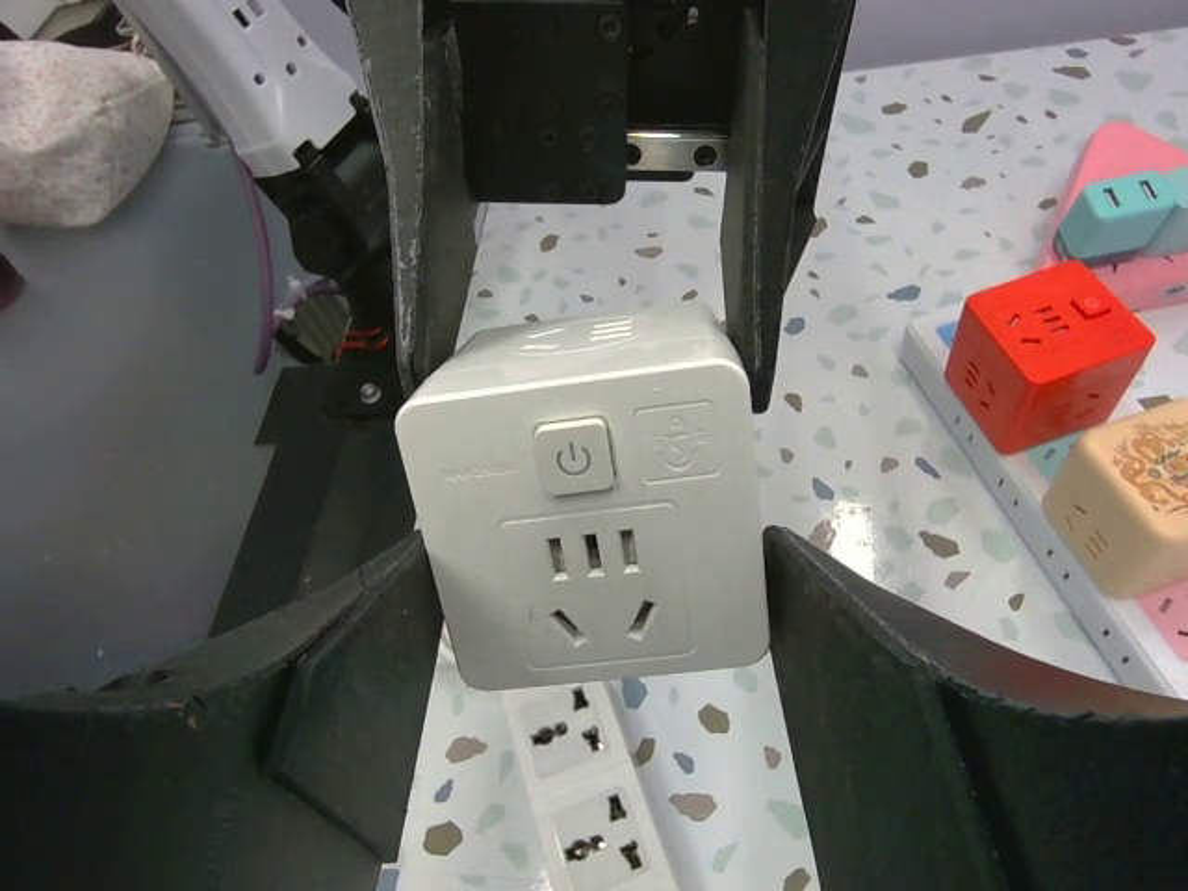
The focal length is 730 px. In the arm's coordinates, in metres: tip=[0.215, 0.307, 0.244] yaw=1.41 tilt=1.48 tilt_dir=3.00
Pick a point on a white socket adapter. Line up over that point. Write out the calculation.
White socket adapter: pixel (580, 450)
Spot straight below the gripper: (601, 544)
Gap right in the picture ≈ 0.003 m
Gap up in the picture ≈ -0.001 m
Picture right, in the arm's axes = (cos(yaw), sin(yaw)) = (cos(1.41), sin(1.41)) = (0.160, 0.987)
Picture up, in the arm's axes = (-sin(yaw), cos(yaw)) = (-0.987, 0.160)
Move = gap right · picture right + gap up · picture up = 0.003 · (0.160, 0.987) + (-0.001) · (-0.987, 0.160) = (0.001, 0.003) m
New position = tip + move = (0.215, 0.307) + (0.001, 0.003) = (0.216, 0.310) m
Length of the move = √(0.001² + 0.003²) = 0.003 m
Lined up to begin with (within 0.02 m)? 0.003 < 0.02, so yes
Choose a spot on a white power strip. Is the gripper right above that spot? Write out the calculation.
White power strip: pixel (600, 839)
Spot straight below the gripper: (601, 544)
Gap right in the picture ≈ -0.040 m
Gap up in the picture ≈ -0.030 m
Picture right, in the arm's axes = (cos(yaw), sin(yaw)) = (cos(1.41), sin(1.41)) = (0.160, 0.987)
Picture up, in the arm's axes = (-sin(yaw), cos(yaw)) = (-0.987, 0.160)
Move = gap right · picture right + gap up · picture up = -0.040 · (0.160, 0.987) + (-0.030) · (-0.987, 0.160) = (0.023, -0.044) m
New position = tip + move = (0.215, 0.307) + (0.023, -0.044) = (0.238, 0.263) m
Length of the move = √(0.023² + (-0.044)²) = 0.050 m
Lined up (within 0.02 m)? 0.050 ≥ 0.02, so no
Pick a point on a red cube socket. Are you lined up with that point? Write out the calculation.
Red cube socket: pixel (1049, 348)
Spot straight below the gripper: (601, 544)
Gap right in the picture ≈ 0.174 m
Gap up in the picture ≈ 0.152 m
Picture right, in the arm's axes = (cos(yaw), sin(yaw)) = (cos(1.41), sin(1.41)) = (0.160, 0.987)
Picture up, in the arm's axes = (-sin(yaw), cos(yaw)) = (-0.987, 0.160)
Move = gap right · picture right + gap up · picture up = 0.174 · (0.160, 0.987) + 0.152 · (-0.987, 0.160) = (-0.122, 0.196) m
New position = tip + move = (0.215, 0.307) + (-0.122, 0.196) = (0.093, 0.503) m
Length of the move = √((-0.122)² + 0.196²) = 0.231 m
Lined up (within 0.02 m)? 0.231 ≥ 0.02, so no
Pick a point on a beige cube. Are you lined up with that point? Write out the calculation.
Beige cube: pixel (1116, 502)
Spot straight below the gripper: (601, 544)
Gap right in the picture ≈ 0.178 m
Gap up in the picture ≈ 0.077 m
Picture right, in the arm's axes = (cos(yaw), sin(yaw)) = (cos(1.41), sin(1.41)) = (0.160, 0.987)
Picture up, in the arm's axes = (-sin(yaw), cos(yaw)) = (-0.987, 0.160)
Move = gap right · picture right + gap up · picture up = 0.178 · (0.160, 0.987) + 0.077 · (-0.987, 0.160) = (-0.048, 0.188) m
New position = tip + move = (0.215, 0.307) + (-0.048, 0.188) = (0.167, 0.495) m
Length of the move = √((-0.048)² + 0.188²) = 0.194 m
Lined up (within 0.02 m)? 0.194 ≥ 0.02, so no
